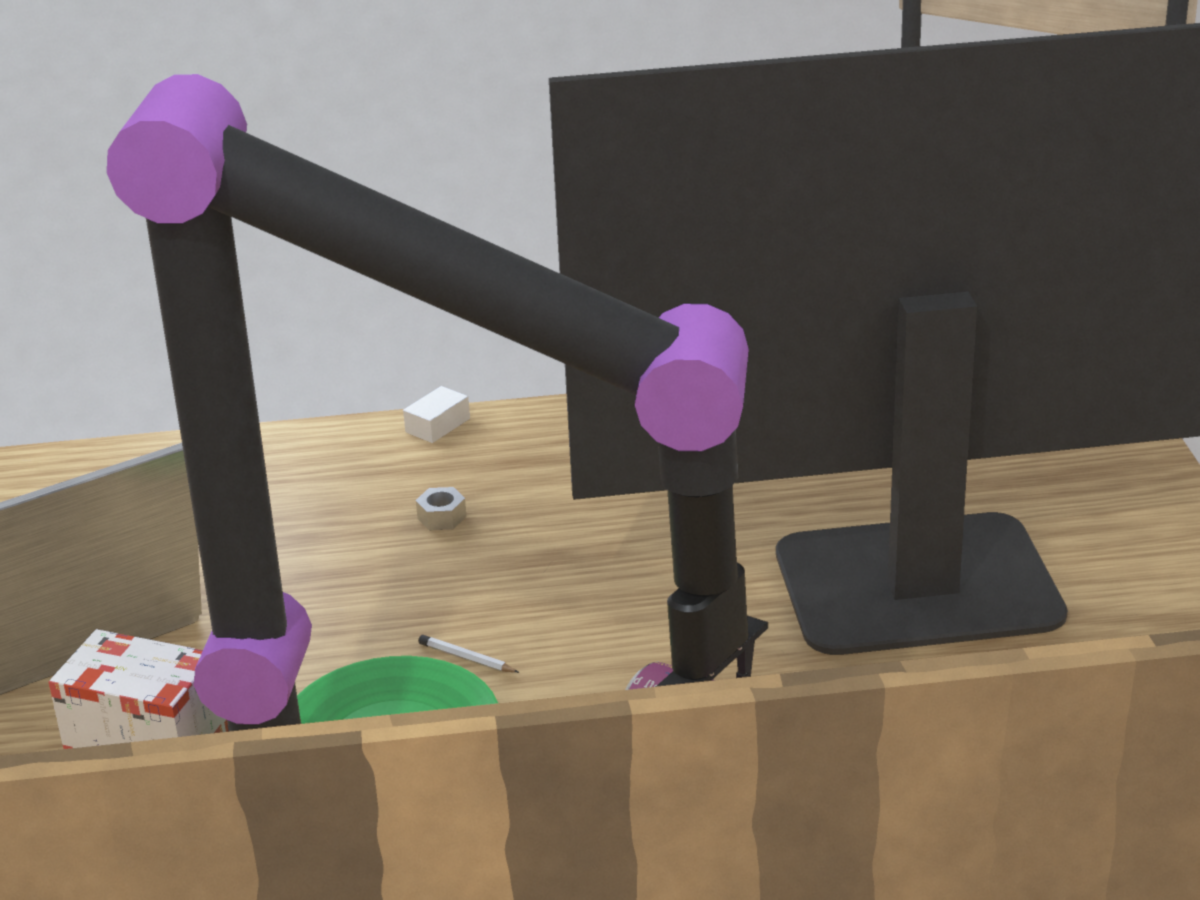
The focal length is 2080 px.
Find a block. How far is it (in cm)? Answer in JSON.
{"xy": [436, 414], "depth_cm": 198.7}
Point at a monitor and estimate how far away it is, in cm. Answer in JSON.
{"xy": [902, 288], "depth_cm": 160.9}
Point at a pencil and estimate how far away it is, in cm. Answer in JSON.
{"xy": [465, 654], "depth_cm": 169.8}
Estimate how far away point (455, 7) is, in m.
4.794
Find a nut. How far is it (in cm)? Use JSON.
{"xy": [441, 508], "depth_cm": 185.9}
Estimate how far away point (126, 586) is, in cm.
168.4
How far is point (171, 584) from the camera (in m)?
1.712
